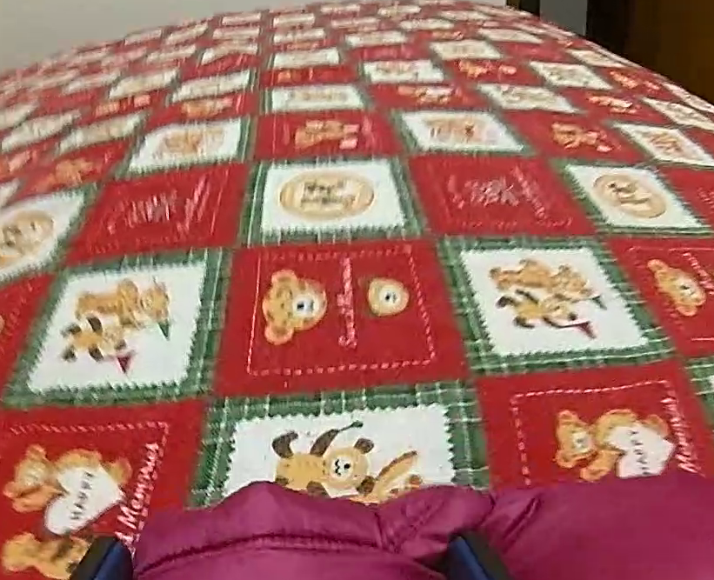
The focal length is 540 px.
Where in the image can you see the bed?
(368,290)

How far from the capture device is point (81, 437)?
6.75 inches

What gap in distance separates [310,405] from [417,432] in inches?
1.51

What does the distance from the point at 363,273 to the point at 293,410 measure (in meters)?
0.083

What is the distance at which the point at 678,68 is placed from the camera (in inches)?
67.47

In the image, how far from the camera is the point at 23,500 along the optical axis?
149mm

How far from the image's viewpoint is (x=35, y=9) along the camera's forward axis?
1.258m

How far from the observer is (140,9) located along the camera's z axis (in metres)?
1.372

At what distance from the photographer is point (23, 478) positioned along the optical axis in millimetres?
156

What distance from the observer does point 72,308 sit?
232mm

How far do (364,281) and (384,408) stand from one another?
0.072 m

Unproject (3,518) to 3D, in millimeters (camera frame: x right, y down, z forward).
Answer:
(-121, 74, 142)

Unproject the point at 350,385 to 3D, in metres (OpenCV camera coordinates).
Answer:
(-0.002, 0.034, 0.189)

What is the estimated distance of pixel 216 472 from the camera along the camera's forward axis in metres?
0.159

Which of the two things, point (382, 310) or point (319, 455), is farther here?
point (382, 310)

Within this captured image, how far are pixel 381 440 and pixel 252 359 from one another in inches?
2.43
